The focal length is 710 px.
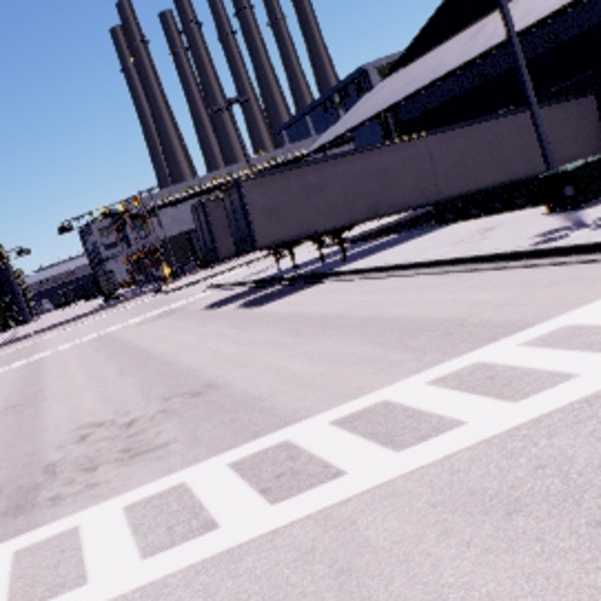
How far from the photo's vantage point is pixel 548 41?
109 ft

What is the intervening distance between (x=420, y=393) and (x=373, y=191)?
20114 mm

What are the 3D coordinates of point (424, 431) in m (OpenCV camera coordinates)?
(1.25, 1.43, 7.95)

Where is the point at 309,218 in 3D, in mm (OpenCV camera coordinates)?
(81, -3030, 27794)

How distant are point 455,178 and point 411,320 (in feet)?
55.9

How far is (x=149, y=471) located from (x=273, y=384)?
134 inches

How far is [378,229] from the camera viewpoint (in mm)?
43621

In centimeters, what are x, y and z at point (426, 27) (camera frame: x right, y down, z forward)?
(608, -1412, 4012)

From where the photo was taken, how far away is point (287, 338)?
16.7m

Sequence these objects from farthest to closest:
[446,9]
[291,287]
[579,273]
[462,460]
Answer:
1. [446,9]
2. [291,287]
3. [579,273]
4. [462,460]

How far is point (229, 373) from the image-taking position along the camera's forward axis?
14.6 meters

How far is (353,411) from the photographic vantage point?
9.43 meters

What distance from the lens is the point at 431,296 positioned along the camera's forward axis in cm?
1607

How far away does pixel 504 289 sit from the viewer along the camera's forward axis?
46.8 ft

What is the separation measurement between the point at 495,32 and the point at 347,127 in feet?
36.4

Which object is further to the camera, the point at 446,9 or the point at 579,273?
the point at 446,9

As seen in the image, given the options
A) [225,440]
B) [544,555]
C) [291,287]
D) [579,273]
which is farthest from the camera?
[291,287]

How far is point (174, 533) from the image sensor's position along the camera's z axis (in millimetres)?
7058

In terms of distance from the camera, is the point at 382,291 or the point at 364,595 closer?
the point at 364,595

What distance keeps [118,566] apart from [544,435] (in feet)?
13.7

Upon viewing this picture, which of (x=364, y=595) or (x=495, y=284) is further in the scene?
(x=495, y=284)

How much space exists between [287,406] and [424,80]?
80.9ft

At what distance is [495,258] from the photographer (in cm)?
1725
